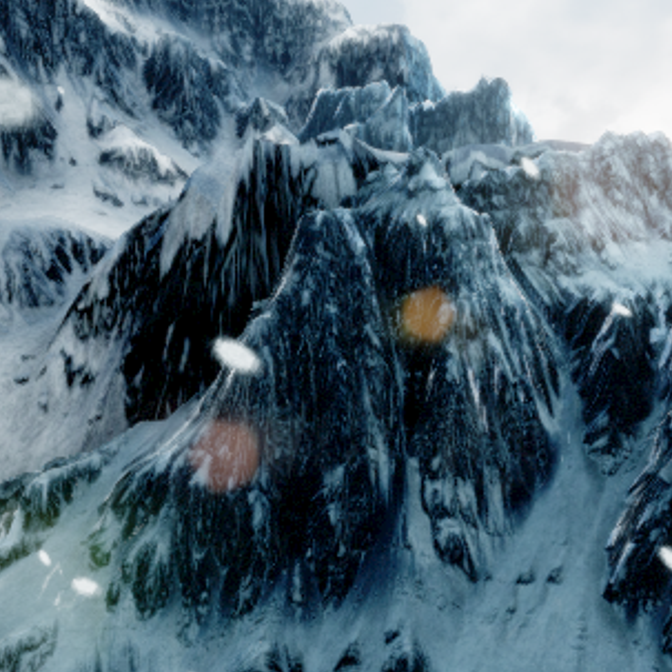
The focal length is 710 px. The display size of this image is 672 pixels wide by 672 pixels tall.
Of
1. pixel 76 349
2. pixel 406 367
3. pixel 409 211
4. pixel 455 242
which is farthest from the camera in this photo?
pixel 76 349

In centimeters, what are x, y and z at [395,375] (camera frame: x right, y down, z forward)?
(46, 32, 543)

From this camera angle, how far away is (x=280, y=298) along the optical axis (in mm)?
5800

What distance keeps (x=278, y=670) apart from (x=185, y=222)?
14.4 feet

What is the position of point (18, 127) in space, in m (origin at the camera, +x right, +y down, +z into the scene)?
(-7.31, -4.76, 16.75)

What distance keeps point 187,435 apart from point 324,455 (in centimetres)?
121

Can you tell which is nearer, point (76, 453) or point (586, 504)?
point (586, 504)

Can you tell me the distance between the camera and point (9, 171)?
629 inches

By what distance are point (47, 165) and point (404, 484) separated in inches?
572

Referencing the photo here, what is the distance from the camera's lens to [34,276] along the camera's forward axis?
343 inches

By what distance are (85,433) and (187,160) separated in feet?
49.7

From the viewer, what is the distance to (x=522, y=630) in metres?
3.89

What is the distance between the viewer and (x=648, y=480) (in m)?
4.42

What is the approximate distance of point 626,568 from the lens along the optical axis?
3.93 m

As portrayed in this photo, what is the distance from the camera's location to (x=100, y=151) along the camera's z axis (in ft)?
58.4

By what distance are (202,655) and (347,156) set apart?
5.18 metres

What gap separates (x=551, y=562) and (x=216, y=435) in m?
2.53

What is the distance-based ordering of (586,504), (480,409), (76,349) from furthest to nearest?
(76,349) → (480,409) → (586,504)

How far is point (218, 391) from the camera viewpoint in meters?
5.71

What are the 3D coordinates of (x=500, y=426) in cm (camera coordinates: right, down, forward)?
(118, 67, 507)

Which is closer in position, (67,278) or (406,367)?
(406,367)

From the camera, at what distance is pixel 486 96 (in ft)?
85.8

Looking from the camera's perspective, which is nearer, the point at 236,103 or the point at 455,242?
the point at 455,242
